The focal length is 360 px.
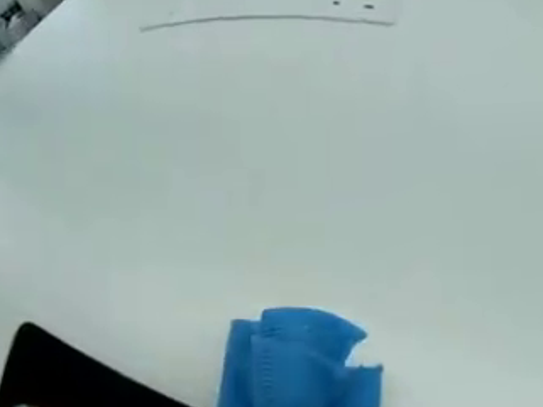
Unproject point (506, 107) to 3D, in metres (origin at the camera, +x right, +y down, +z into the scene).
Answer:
(0.174, -0.082, 0.221)

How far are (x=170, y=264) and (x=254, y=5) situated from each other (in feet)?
1.00

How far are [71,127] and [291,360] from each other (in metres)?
0.32

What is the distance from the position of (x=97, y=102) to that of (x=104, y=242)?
0.576ft

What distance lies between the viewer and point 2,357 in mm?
193

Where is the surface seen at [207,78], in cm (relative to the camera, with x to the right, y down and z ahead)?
(-5.4, -11.0, 29.3)

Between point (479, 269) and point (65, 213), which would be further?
point (65, 213)

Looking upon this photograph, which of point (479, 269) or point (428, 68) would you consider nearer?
point (479, 269)

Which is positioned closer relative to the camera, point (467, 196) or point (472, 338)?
point (472, 338)

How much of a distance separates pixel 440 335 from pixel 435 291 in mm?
23

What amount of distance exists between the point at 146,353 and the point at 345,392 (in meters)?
0.12

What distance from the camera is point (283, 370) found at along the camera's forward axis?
0.303 ft

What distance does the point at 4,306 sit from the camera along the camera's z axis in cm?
21.7

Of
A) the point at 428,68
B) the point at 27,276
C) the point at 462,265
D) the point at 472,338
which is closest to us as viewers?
the point at 472,338

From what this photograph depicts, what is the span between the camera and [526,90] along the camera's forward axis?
0.751 feet

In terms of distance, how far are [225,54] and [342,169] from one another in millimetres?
173

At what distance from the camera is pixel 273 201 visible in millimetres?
211

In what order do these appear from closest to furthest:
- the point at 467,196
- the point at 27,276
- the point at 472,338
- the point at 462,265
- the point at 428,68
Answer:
the point at 472,338 < the point at 462,265 < the point at 467,196 < the point at 27,276 < the point at 428,68

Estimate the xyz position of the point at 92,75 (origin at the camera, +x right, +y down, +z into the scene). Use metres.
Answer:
(-0.204, -0.158, 0.360)

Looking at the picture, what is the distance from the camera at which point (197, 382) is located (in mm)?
162

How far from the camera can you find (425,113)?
0.23 m

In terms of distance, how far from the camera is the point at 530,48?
260 millimetres

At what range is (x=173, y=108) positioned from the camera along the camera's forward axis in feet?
0.92
